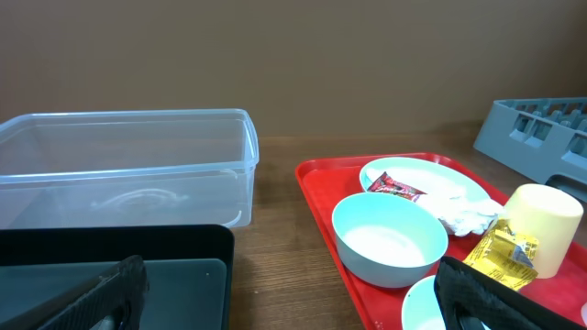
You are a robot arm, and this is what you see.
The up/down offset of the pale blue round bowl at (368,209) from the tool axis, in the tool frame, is 14cm down.
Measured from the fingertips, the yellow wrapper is 31cm away.
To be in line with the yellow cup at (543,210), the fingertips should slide 26cm right.
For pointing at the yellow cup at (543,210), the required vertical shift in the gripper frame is down.
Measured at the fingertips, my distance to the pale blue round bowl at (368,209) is 29cm.
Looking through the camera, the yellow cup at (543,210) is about 30cm away.
